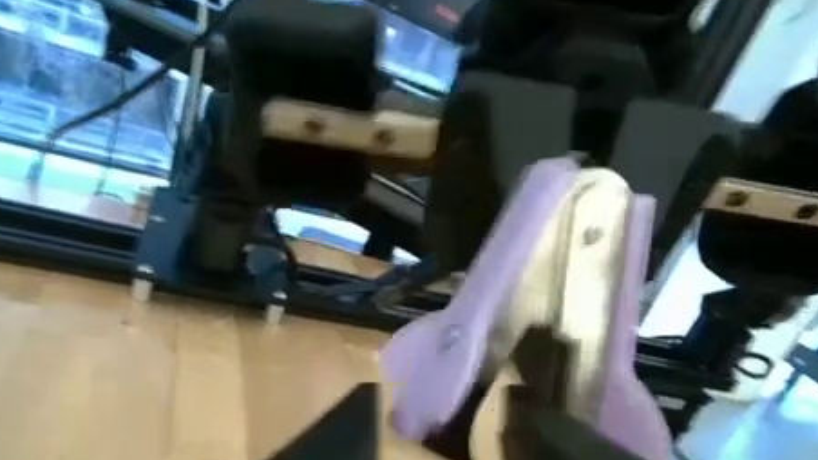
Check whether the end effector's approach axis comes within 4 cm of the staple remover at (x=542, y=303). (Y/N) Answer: Y
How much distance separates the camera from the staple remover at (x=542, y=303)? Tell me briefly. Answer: It's about 10.7 cm away.
